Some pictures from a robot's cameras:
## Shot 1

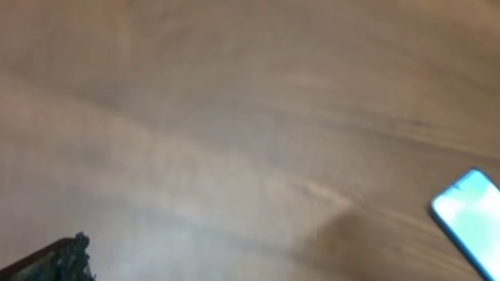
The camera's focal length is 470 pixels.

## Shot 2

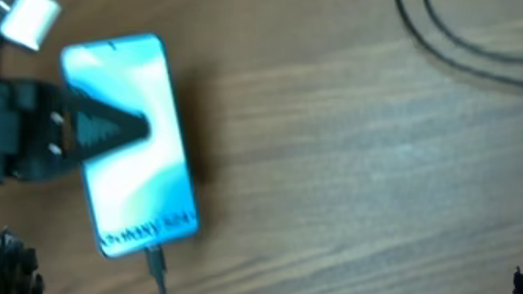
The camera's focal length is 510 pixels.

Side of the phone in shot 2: left.
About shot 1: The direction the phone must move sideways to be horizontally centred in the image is left.
